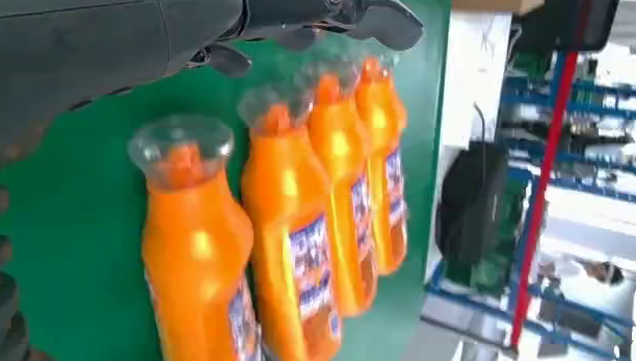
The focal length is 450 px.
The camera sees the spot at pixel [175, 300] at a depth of 11 in.
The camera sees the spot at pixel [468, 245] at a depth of 41 in.
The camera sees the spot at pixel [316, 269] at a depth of 16 in.
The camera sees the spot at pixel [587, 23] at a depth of 69 in.
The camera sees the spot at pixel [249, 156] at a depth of 15 in.
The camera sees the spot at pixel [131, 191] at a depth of 12 in.
